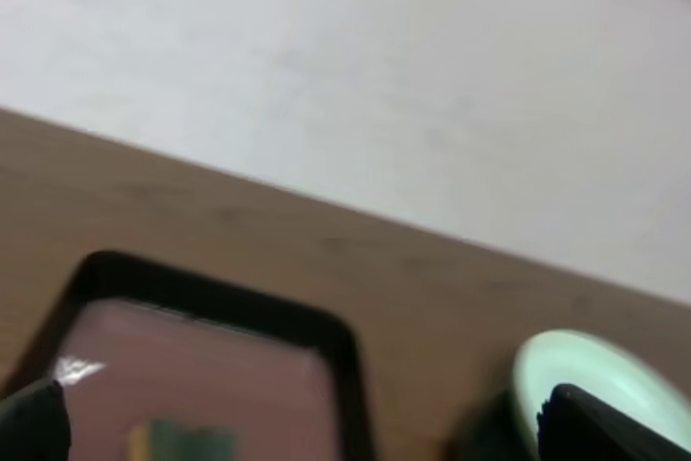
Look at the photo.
### Is the black tray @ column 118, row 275 rightward of where the gripper currently is? Answer yes or no.
No

### What is the depth gap between the gripper fingertips and the black tray, along the approach direction only? Use a full sentence.
The black tray lies ahead of the gripper tips, along the gripper axis, by 23.7 cm.

